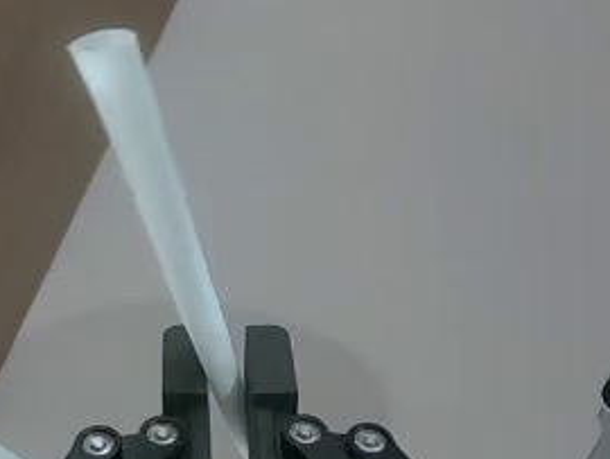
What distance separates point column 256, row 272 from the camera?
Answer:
~30.6 inches
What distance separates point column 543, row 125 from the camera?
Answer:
~28.1 inches
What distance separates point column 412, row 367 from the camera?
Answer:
~29.4 inches
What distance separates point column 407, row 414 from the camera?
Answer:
~29.5 inches
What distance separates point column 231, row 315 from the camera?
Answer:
~30.9 inches
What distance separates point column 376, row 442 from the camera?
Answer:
~6.3 inches
